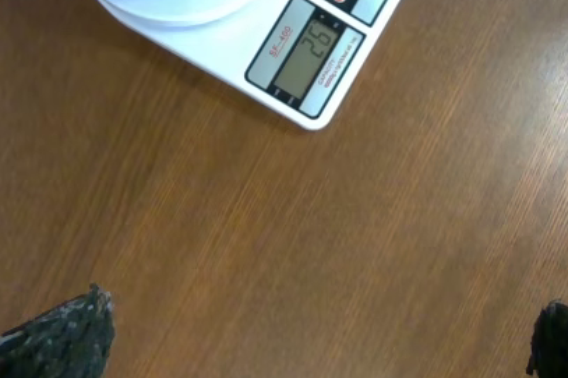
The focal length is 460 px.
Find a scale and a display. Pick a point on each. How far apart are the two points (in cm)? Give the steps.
Scale: pixel (265, 0), depth ≈ 29.7 cm
Display: pixel (316, 43), depth ≈ 30.0 cm
Difference in the image plane ≈ 4.3 cm
Depth difference = 30.0 - 29.7 = 0.3 cm
Distance = sqrt(difference in the image plane^2 + depth difference^2) = sqrt(4.3^2 + 0.3^2) = 4.3 cm
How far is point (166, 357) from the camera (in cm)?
29.7
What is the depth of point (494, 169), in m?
0.309
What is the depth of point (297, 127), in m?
0.312
